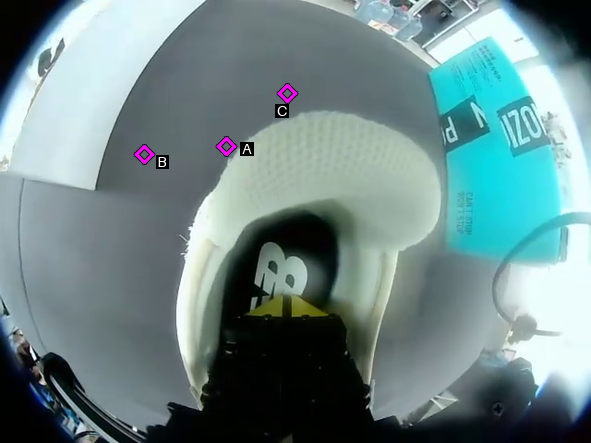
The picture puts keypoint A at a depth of 5.0 inches.
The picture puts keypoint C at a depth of 5.3 inches.
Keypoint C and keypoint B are 4.9 inches apart.
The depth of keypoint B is 4.4 inches.
